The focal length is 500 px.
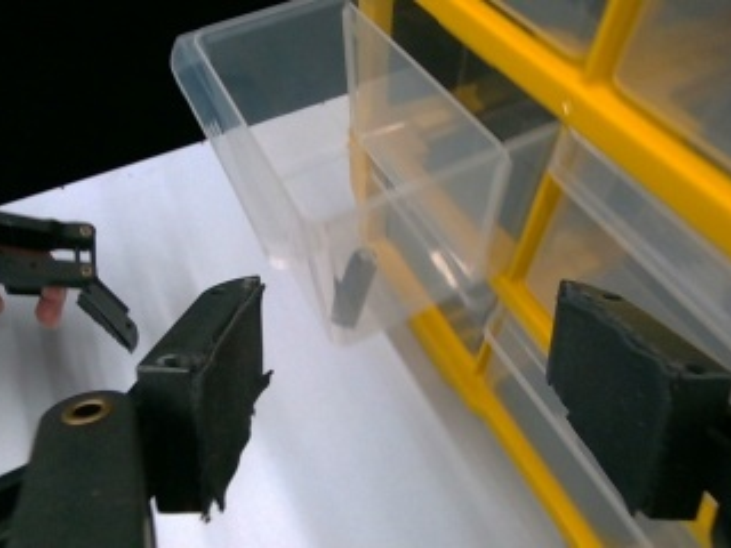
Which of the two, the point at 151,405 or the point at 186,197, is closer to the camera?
the point at 151,405

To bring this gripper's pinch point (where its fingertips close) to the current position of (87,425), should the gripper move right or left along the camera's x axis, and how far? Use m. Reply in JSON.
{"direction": "left", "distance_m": 0.042}

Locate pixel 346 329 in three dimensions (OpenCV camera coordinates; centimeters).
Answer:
(-0.8, 2.3, 20.4)

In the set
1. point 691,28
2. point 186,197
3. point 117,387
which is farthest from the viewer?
point 186,197

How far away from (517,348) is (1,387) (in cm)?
32.5

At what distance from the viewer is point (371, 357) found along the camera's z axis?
1.092 feet

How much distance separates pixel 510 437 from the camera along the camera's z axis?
277 millimetres

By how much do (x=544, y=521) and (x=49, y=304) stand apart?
0.299 metres

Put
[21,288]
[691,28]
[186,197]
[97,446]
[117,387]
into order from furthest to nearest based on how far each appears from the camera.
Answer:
[186,197], [117,387], [21,288], [691,28], [97,446]

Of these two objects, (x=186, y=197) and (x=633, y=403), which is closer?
(x=633, y=403)

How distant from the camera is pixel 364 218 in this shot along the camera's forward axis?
0.522ft

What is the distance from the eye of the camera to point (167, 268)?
0.378 metres

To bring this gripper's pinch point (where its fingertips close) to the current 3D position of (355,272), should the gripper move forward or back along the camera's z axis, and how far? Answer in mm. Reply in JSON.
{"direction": "forward", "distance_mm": 65}

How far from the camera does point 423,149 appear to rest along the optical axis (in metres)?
0.211

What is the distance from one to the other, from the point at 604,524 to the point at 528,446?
0.165 feet

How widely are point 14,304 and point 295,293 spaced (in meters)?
0.205

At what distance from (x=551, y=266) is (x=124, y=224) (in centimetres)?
34.3

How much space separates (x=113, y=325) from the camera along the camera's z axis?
0.256 m

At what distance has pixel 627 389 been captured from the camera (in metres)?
0.078

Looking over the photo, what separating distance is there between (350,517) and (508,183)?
204 mm

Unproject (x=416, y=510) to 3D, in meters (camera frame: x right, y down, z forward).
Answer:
(0.029, 0.132, 0.277)

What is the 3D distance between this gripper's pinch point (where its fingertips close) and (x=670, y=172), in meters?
0.078

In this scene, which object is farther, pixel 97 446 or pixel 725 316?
pixel 725 316

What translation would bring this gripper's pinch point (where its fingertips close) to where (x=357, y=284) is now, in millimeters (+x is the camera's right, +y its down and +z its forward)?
(-10, -3, 71)

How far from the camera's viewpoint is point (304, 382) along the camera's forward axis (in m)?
0.323

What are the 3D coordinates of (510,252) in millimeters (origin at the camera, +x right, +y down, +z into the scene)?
(60, -9, 207)

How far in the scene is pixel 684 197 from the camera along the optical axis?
0.412 ft
